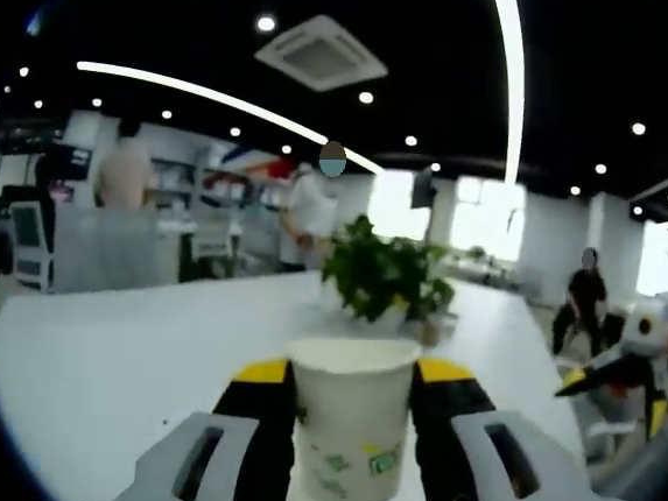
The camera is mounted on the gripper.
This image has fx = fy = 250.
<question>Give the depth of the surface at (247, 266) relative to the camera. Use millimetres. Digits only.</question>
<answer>1718</answer>
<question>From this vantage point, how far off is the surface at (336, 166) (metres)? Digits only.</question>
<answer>1.479</answer>
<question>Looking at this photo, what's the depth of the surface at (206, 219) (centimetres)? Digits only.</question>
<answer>253.3</answer>
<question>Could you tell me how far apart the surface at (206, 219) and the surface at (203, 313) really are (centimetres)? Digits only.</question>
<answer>227.1</answer>
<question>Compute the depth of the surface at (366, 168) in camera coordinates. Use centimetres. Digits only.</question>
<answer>616.7</answer>
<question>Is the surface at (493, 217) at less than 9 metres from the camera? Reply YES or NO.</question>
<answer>YES</answer>
